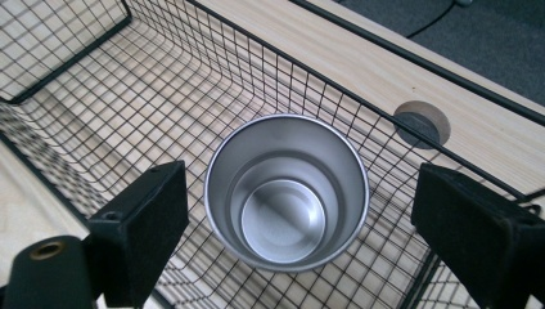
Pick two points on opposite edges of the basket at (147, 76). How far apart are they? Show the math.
Actual span ≈ 23.6 cm
Edges: (17, 153), (453, 153)
Apparent span = 453 - 17 = 436 px
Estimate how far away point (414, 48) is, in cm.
28.0
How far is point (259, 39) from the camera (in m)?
0.188
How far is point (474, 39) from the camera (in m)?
1.165
